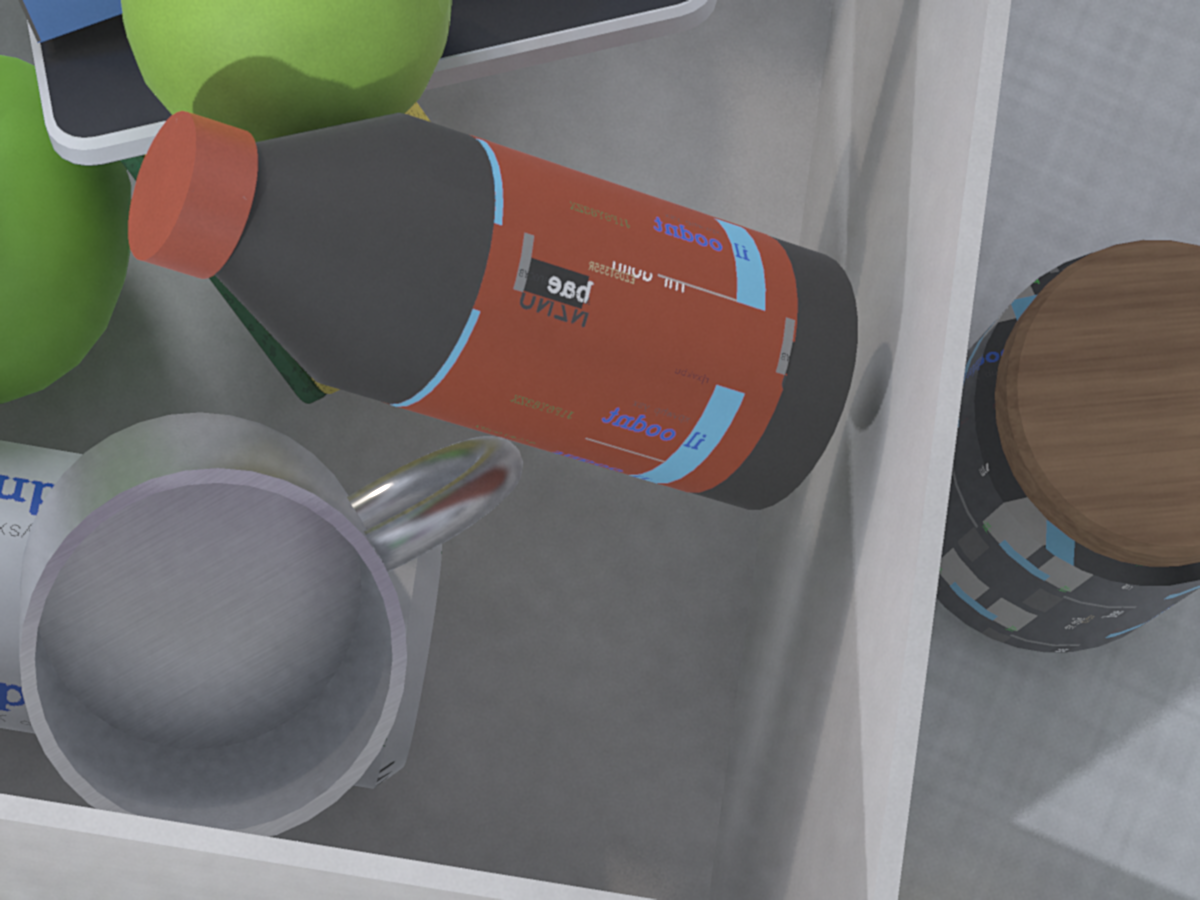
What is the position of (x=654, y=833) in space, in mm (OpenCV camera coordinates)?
(13, 93, 911)

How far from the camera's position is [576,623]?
919mm

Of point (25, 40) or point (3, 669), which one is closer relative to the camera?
point (3, 669)

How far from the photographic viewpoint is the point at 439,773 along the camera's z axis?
90.7 centimetres

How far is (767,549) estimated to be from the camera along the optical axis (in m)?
0.911

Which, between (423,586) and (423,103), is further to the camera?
(423,103)

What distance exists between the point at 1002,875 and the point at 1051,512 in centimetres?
12.9

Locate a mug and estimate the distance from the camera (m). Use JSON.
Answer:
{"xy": [228, 616], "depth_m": 0.836}

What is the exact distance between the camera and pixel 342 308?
0.719 m

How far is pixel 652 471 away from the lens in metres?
0.762

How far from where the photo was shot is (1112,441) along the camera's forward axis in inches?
32.63

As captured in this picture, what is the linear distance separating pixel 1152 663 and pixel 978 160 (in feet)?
0.809

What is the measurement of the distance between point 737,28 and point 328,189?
26.4cm

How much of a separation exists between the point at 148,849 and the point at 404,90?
0.539 feet

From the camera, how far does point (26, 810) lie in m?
0.677

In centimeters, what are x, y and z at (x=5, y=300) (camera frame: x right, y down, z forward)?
(-13.4, -3.4, 84.5)

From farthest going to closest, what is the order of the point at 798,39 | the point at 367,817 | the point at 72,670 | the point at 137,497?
the point at 798,39 > the point at 367,817 > the point at 72,670 > the point at 137,497

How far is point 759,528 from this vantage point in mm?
931
